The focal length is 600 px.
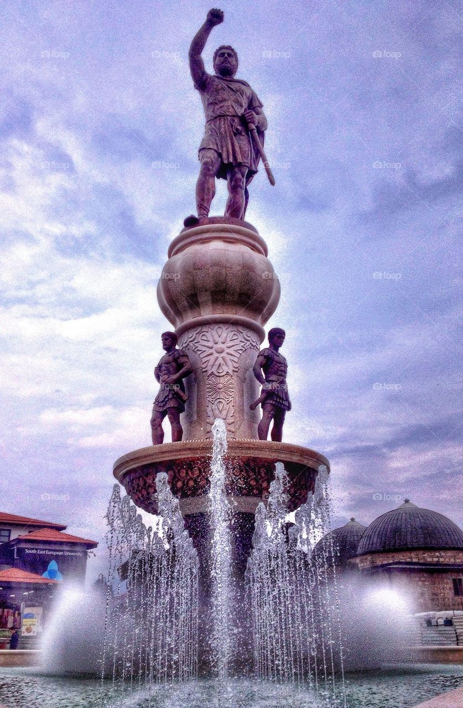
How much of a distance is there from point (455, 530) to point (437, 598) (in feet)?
18.6

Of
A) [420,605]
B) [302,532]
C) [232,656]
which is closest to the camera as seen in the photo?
[232,656]

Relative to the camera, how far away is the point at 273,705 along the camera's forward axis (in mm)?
4348

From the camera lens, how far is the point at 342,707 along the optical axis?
168 inches

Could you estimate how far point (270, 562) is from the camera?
259 inches

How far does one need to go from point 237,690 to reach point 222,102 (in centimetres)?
859

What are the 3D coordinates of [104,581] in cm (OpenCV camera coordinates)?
(-148, 265, 698)

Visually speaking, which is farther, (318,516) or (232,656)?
(318,516)

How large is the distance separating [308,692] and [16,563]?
147 feet

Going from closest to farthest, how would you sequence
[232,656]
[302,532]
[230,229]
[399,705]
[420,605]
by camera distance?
[399,705], [232,656], [302,532], [230,229], [420,605]

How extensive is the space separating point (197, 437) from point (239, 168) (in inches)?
186

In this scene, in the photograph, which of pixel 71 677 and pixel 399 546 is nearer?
pixel 71 677

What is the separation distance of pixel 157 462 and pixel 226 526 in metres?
1.04

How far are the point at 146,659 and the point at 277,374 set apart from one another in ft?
12.0

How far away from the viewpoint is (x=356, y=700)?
4594mm

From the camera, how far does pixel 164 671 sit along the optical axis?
5586mm

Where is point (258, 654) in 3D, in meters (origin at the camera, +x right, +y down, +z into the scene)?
(0.26, 2.86, 5.70)

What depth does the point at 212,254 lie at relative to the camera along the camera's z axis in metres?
8.32

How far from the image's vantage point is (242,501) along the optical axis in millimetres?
6895

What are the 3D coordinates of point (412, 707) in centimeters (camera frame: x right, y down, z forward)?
(114, 223, 380)

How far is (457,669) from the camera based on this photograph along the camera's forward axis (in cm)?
704

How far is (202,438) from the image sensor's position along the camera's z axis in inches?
303
